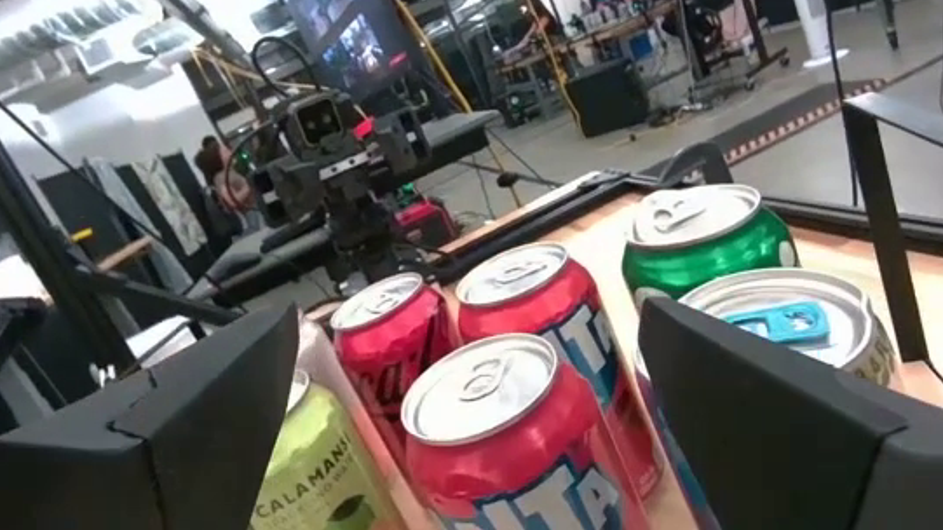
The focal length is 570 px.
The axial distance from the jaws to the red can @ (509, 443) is 31 millimetres.
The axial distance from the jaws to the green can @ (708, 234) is 95 millimetres.
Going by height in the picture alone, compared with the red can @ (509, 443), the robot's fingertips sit higher.
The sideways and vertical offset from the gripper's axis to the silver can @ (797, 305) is 96 millimetres to the right and 22 millimetres down.
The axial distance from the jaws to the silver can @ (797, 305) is 46 millimetres.
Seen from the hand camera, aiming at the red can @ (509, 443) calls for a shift down.
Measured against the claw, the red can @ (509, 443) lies right.
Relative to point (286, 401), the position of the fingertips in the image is higher.
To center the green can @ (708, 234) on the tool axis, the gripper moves 93 millimetres to the right and 20 millimetres down.
